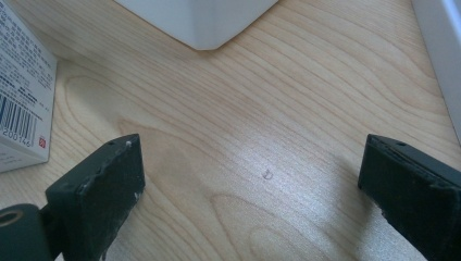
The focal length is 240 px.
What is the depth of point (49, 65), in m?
0.12
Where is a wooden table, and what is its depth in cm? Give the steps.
Location: (261, 109)
Edges: (52, 130), (452, 130)
Apparent size = 452 − 52 = 400 px
Real size ≈ 18.9 cm
Distance from the camera = focal length × real size ÷ apparent size = 240 × 18.9 ÷ 400 = 11.3 cm
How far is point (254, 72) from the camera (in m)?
0.13
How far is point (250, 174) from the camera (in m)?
0.10
